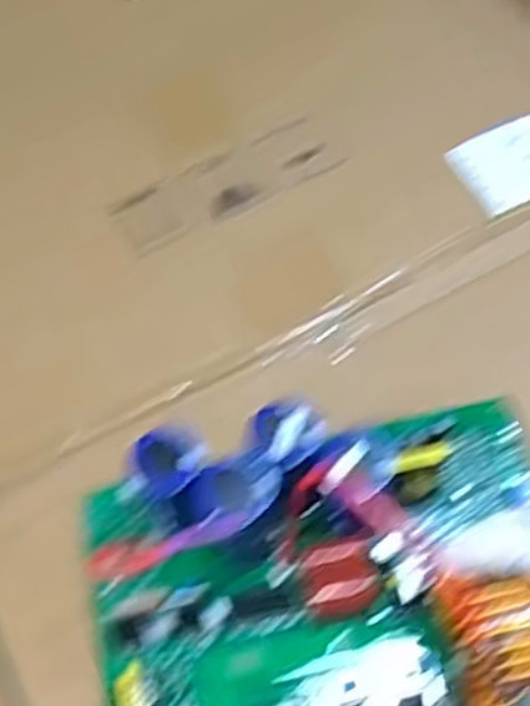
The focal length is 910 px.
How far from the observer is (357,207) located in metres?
0.480

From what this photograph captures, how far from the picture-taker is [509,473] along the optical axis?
39.5 cm

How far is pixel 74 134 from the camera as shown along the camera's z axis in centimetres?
52.7

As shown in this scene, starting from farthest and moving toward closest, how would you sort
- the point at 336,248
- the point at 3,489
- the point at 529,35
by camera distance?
the point at 529,35
the point at 336,248
the point at 3,489

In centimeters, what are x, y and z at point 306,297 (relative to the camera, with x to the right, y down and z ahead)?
(2.1, -2.8, 46.3)

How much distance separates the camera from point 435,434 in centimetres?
39.7

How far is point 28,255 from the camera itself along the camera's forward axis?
49.2cm

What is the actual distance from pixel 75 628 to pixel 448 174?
298 mm

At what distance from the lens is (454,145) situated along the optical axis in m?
0.502

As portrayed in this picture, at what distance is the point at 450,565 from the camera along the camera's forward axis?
12.68 inches

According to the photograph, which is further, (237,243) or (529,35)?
(529,35)

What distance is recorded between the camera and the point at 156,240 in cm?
48.8

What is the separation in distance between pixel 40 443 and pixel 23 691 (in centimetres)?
11.5

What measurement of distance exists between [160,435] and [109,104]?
0.249m

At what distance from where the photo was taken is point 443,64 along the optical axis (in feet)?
1.744

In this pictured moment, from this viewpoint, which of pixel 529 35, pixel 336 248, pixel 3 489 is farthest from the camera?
pixel 529 35

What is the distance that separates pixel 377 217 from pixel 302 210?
0.130 ft

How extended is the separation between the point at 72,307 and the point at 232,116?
14.4cm

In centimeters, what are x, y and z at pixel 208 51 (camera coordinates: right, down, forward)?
(-3.2, -17.6, 54.7)

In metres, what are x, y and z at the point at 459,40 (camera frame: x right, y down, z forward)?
(0.117, -0.186, 0.546)

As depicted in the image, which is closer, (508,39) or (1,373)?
(1,373)

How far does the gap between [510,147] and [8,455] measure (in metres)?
0.310

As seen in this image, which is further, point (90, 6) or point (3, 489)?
point (90, 6)
